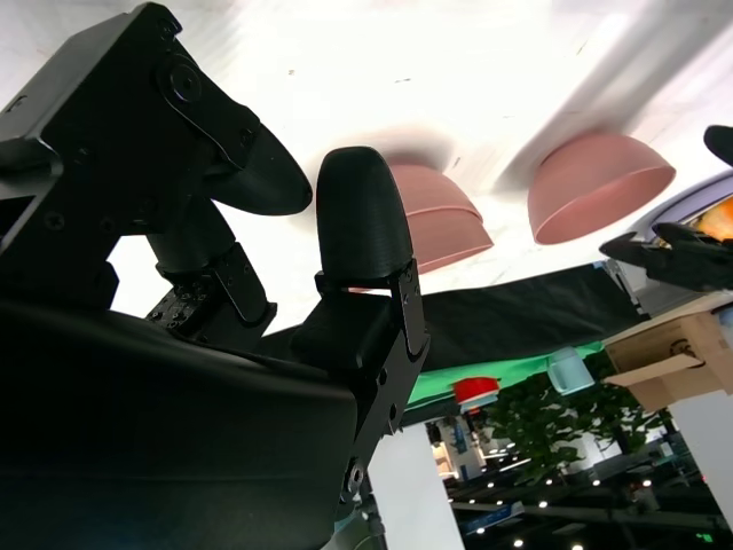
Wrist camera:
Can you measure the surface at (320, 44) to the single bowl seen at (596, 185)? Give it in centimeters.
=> 22.4
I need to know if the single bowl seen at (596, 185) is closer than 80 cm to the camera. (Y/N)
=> Y
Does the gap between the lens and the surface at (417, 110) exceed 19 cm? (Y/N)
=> Y
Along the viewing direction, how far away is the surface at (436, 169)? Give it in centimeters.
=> 36.5
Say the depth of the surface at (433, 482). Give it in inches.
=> 68.2
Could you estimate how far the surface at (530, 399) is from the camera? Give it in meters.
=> 4.047
